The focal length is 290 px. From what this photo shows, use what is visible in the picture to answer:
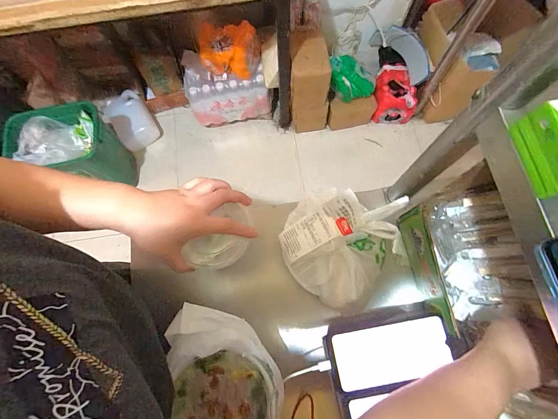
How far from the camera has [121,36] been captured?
1256mm

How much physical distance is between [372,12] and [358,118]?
16.11 inches

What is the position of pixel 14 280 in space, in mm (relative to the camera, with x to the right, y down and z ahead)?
(-216, 57, 239)

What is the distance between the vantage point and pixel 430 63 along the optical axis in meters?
1.188

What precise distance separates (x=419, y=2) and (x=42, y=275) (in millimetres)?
1553

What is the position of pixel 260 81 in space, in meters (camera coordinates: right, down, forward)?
(-0.076, -0.524, 1.198)

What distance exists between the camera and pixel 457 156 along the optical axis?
1.184ft

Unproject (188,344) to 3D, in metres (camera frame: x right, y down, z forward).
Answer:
(-0.122, 0.182, 0.394)

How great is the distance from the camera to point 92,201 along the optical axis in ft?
1.119

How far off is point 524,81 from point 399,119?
1.204 meters

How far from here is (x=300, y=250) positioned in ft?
1.510

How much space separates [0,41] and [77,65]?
0.996ft

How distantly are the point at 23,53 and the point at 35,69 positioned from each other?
0.207 feet

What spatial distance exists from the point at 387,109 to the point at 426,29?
36.5cm

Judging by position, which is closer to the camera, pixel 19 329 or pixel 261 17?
pixel 19 329

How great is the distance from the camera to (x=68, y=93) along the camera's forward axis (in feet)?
4.481

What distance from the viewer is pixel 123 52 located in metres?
1.319

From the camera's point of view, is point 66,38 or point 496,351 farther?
point 66,38

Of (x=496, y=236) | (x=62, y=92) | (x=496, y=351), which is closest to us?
(x=496, y=351)

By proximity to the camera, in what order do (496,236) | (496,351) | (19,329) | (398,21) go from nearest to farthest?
(19,329) → (496,351) → (496,236) → (398,21)

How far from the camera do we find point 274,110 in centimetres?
137.6

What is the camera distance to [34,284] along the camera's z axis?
25.1 cm

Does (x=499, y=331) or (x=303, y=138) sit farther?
(x=303, y=138)
